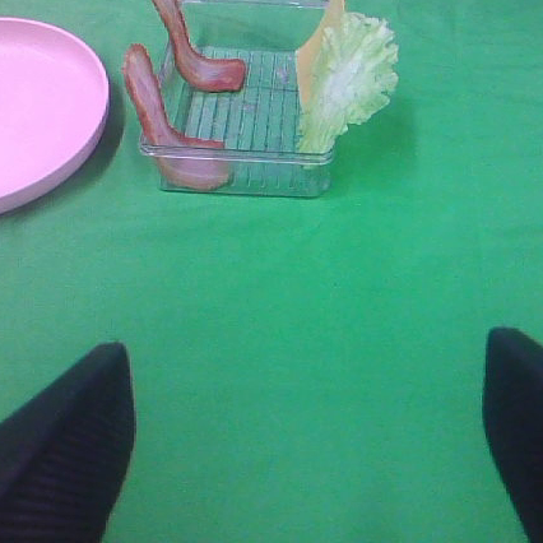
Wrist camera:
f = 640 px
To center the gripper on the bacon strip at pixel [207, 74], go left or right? left
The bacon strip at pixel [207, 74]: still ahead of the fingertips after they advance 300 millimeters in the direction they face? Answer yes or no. Yes
